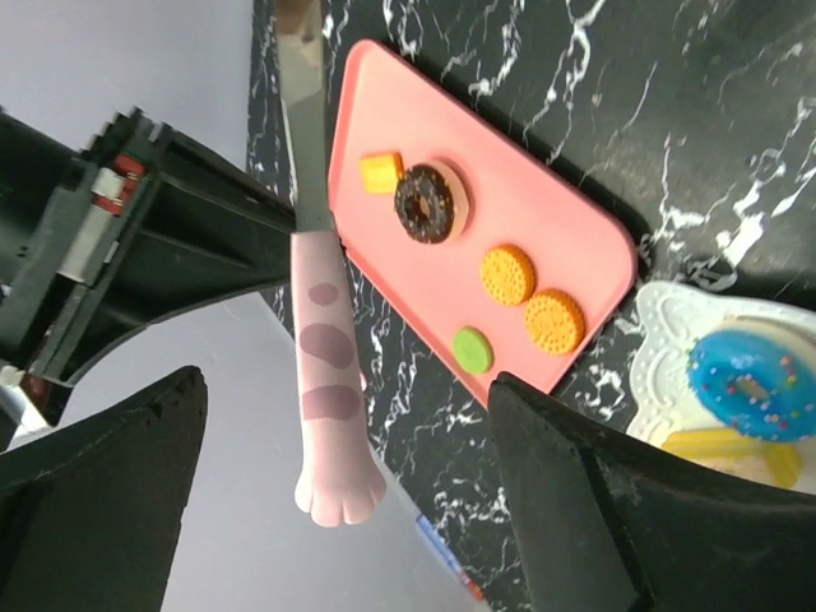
Suppose the image is cut in two down the middle and only the left piece is saved. Is the blue doughnut in the saved piece? No.
If the blue doughnut were pushed to the left in the image, would it end up nearer the photo's centre? Yes.
